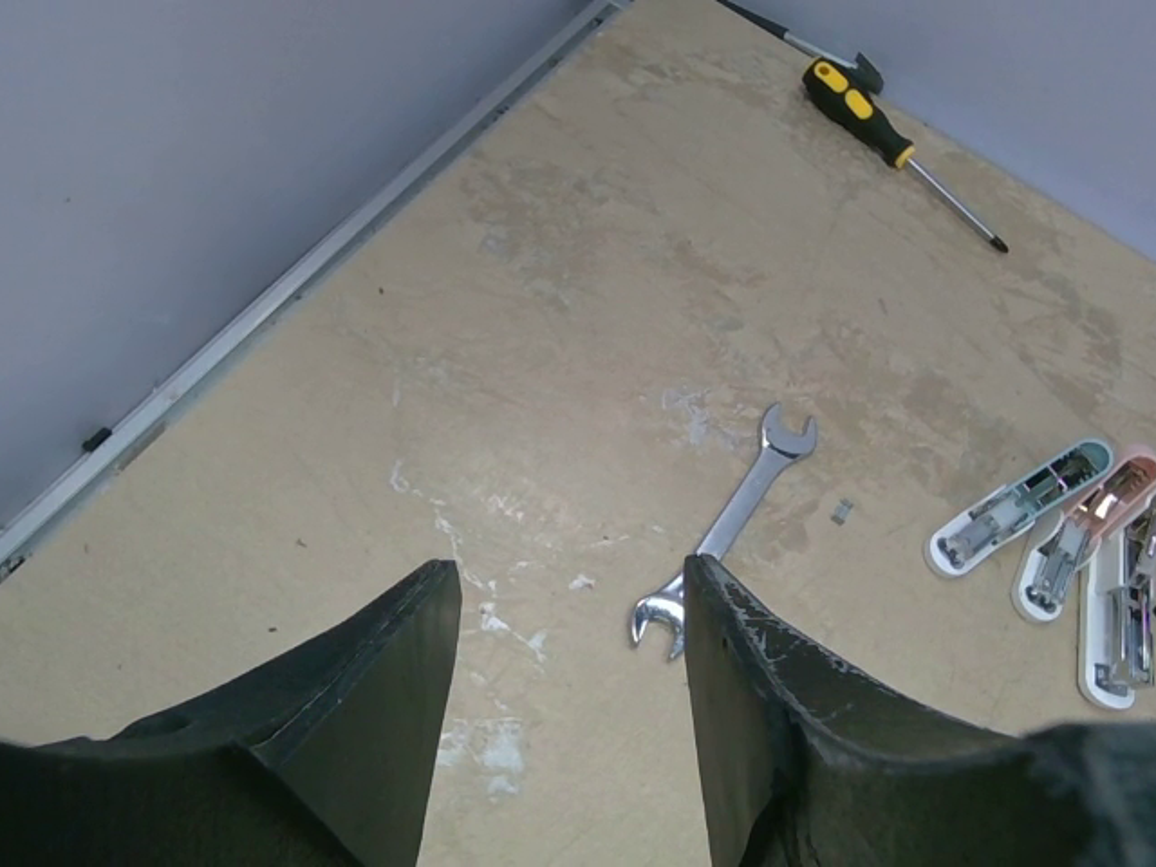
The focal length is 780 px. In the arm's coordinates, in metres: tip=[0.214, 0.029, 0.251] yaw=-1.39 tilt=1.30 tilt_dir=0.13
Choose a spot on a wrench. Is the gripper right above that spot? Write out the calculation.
Wrench: pixel (784, 447)
Where the gripper would land: (496, 725)
Error right in the image ≈ 0.153 m
Error up in the image ≈ 0.156 m
Image right, in the arm's axes = (cos(yaw), sin(yaw)) = (cos(-1.39), sin(-1.39)) = (0.180, -0.984)
Image up, in the arm's axes = (-sin(yaw), cos(yaw)) = (0.984, 0.180)
Move = error right × image right + error up × image up = 0.153 × (0.180, -0.984) + 0.156 × (0.984, 0.180) = (0.181, -0.122) m
Goal = tip + move = (0.214, 0.029) + (0.181, -0.122) = (0.395, -0.093) m
Length of the move = √(0.181² + (-0.122)²) = 0.218 m
Lined up (within 0.02 m)? 0.218 ≥ 0.02, so no
